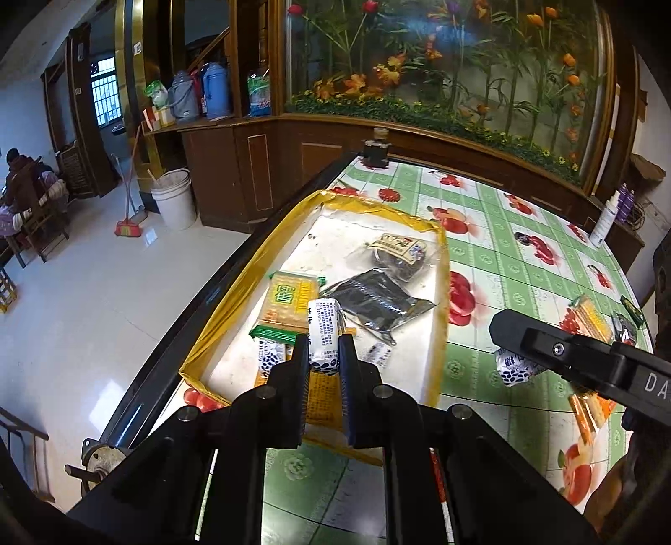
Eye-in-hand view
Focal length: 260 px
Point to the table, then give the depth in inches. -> (503, 235), 15.1 inches
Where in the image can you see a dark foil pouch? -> (378, 300)
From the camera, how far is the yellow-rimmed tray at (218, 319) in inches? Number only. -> 8.1
